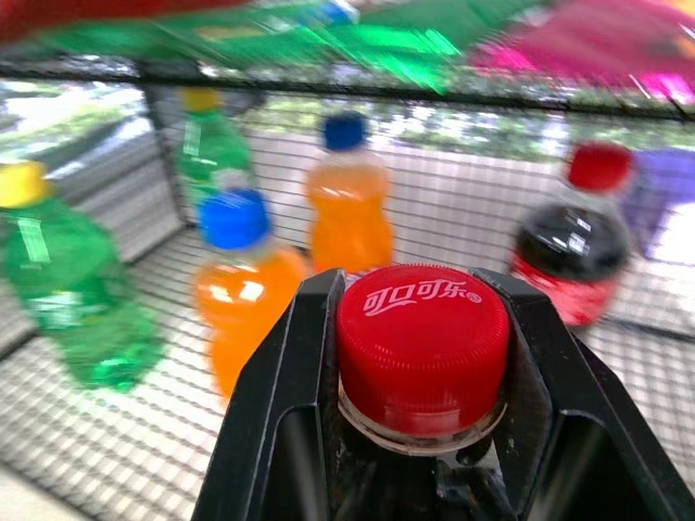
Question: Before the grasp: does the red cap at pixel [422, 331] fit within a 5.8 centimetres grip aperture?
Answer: yes

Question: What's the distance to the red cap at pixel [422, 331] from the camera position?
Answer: roughly 7.1 centimetres

